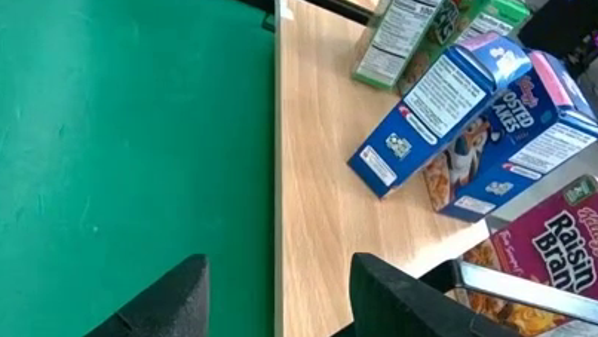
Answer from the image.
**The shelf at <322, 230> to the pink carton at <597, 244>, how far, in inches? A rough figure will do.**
about 6 inches

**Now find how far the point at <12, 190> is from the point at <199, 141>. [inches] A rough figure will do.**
about 6 inches

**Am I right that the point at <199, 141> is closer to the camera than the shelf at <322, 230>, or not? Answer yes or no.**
no

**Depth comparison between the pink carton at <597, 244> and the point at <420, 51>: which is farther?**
the point at <420, 51>

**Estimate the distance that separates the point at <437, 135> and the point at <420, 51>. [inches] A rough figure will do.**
about 7 inches

